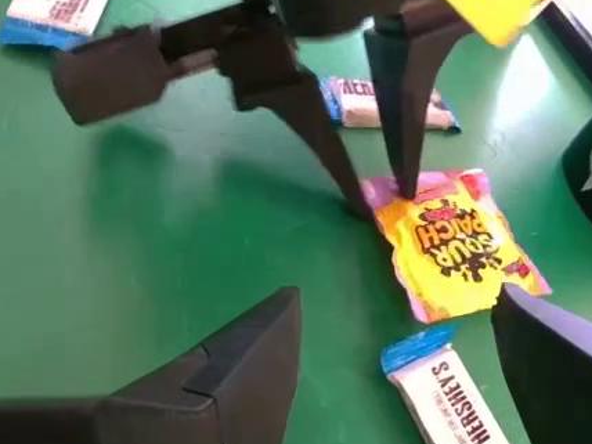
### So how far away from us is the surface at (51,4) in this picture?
20.6 cm.

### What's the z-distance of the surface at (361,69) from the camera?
26.2 cm.

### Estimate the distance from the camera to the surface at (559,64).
34.9 cm.

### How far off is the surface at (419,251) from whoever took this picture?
18.6 cm.

